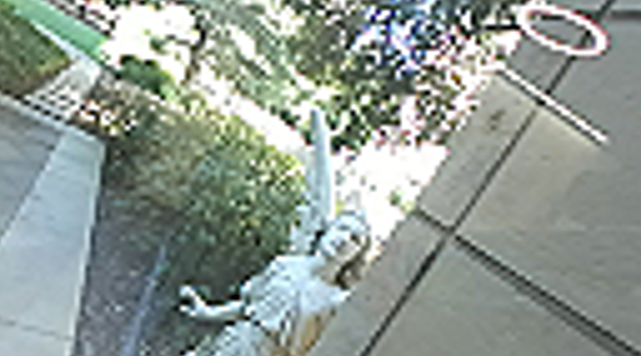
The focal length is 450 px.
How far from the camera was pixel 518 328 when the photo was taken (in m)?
0.442

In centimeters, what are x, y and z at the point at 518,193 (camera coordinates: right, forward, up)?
(21.5, 50.8, -1.7)

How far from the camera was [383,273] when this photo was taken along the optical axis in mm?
588

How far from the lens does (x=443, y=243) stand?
0.542 meters

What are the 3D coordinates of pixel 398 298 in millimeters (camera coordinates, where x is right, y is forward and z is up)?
(95, 555, -148)

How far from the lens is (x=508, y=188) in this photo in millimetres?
518

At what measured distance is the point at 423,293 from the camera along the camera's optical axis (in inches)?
20.97

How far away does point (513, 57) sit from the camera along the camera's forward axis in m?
0.589

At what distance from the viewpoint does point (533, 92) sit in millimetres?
548

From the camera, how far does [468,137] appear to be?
58.2 cm
